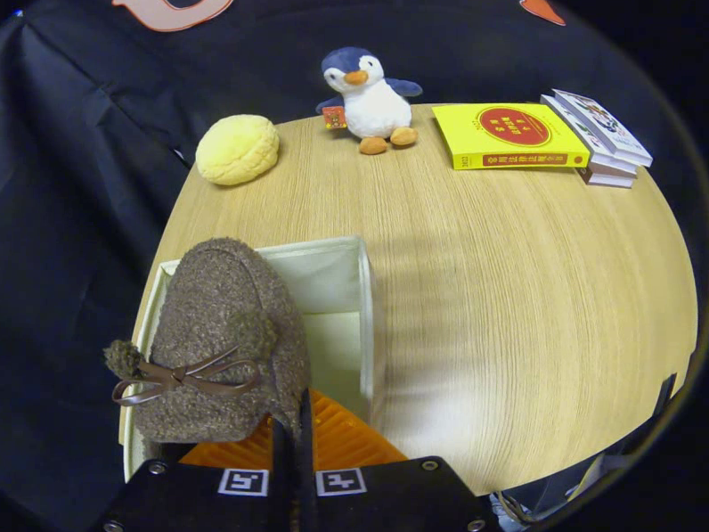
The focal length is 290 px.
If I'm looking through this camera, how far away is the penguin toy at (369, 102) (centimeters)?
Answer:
It's about 42.9 cm away.
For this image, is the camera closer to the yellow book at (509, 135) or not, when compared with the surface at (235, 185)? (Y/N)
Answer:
Y
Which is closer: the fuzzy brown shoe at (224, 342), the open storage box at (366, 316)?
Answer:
That would be the fuzzy brown shoe.
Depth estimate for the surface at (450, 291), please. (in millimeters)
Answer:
It's 355 mm away.
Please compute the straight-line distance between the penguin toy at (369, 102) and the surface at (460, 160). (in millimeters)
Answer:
approx 186 mm
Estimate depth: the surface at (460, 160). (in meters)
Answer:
I'd say 0.430 m.
